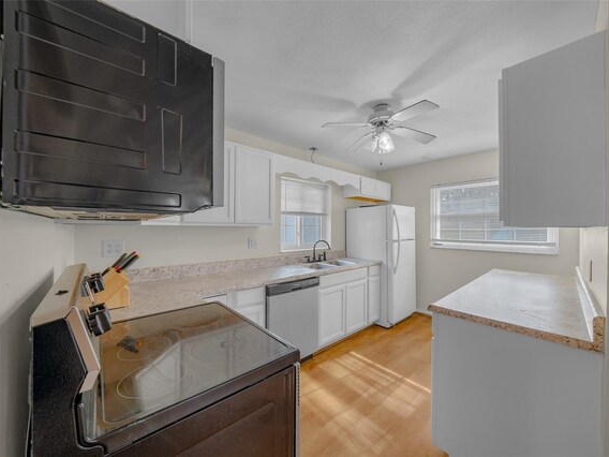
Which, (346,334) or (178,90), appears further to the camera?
(346,334)

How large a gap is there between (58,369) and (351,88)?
211 centimetres

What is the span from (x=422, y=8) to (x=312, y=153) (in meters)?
2.34

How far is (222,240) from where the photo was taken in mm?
2736

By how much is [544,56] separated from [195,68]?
146 centimetres

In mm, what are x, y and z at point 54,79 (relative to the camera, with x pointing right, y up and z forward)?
(-446, 264, 465)

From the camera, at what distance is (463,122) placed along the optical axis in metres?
2.57

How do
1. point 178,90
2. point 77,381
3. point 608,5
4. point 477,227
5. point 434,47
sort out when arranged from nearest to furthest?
point 77,381 → point 178,90 → point 608,5 → point 434,47 → point 477,227

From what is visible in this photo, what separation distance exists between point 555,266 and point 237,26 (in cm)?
392

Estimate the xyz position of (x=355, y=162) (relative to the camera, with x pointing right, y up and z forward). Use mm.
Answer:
(776, 1011, 4051)

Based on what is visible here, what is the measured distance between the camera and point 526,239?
3.29m

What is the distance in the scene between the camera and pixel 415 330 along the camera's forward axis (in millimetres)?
3465

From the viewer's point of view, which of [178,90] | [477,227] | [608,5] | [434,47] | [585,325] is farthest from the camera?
[477,227]

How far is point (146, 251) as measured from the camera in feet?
7.41

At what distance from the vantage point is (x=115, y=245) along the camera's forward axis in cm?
211

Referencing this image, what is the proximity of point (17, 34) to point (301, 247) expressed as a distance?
3211 mm

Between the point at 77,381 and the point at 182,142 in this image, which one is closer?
the point at 77,381

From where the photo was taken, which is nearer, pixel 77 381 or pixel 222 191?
pixel 77 381

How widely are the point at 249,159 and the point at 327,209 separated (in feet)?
5.20

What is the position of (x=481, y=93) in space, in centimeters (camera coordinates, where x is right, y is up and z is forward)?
(135, 103, 203)

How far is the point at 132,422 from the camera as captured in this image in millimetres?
551

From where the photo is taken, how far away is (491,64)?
66.4 inches

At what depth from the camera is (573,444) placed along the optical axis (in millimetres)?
1135
